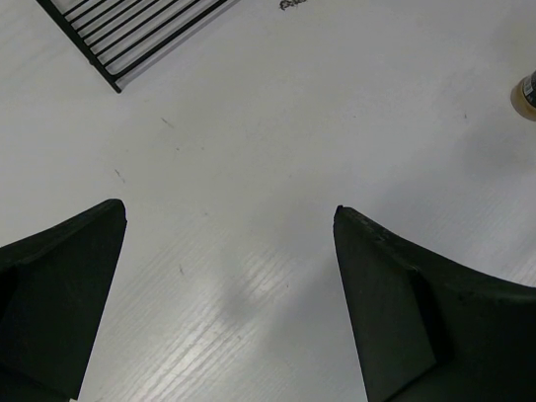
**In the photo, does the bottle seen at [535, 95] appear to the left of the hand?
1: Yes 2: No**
2

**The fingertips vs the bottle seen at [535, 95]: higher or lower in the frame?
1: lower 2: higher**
1

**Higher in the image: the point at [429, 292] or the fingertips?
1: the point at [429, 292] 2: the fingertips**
2

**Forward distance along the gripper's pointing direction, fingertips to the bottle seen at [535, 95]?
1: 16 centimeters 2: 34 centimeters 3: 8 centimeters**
1

